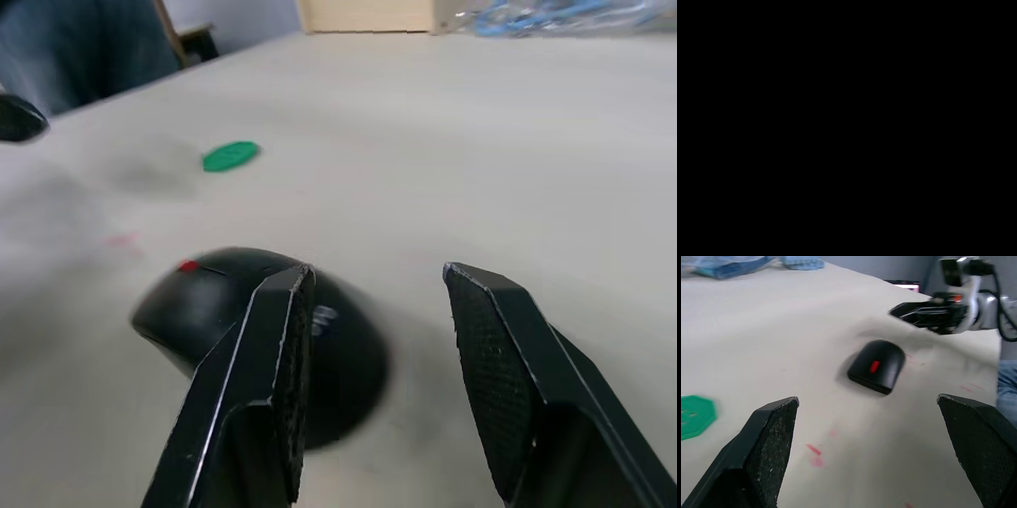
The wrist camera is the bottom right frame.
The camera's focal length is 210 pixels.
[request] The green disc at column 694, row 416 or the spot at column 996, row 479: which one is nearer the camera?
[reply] The spot at column 996, row 479 is closest.
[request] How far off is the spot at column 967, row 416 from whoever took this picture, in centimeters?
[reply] Roughly 7.9 centimeters from the viewpoint.
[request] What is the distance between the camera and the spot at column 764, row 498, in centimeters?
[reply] Somewhere near 6.2 centimeters.
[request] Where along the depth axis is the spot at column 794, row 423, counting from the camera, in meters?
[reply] The spot at column 794, row 423 sits about 0.097 meters away.
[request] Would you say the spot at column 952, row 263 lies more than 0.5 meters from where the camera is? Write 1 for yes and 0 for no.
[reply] 0
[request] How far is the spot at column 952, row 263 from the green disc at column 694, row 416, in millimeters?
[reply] My estimate is 362 millimeters.
